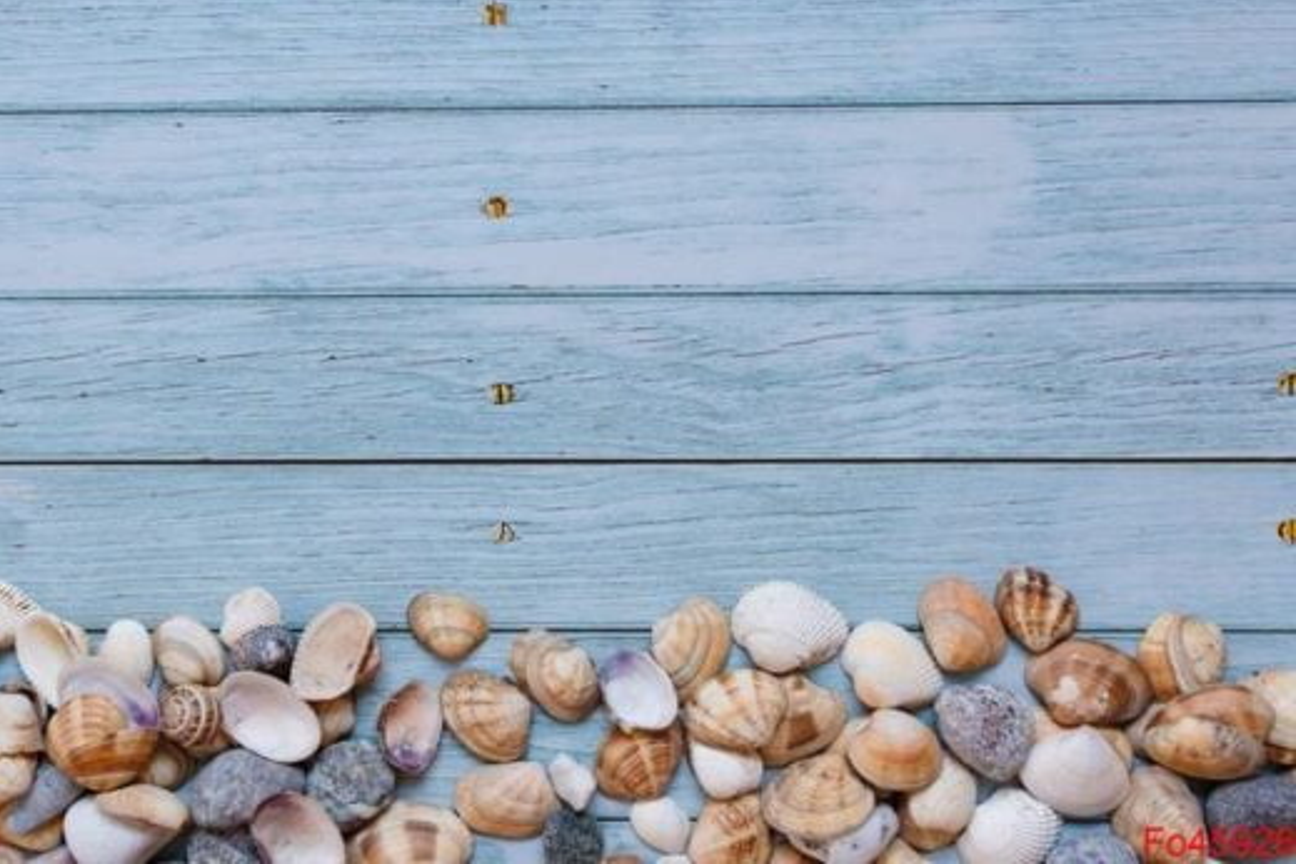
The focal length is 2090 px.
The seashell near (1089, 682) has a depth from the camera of 540mm.
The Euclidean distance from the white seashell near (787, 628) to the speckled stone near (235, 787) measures 149mm.
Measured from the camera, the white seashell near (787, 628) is 542mm away.
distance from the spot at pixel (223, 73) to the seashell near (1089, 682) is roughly 275mm
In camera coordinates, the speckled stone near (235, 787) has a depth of 544mm.
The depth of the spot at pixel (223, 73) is 546mm.
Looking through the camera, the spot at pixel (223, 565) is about 559mm away.
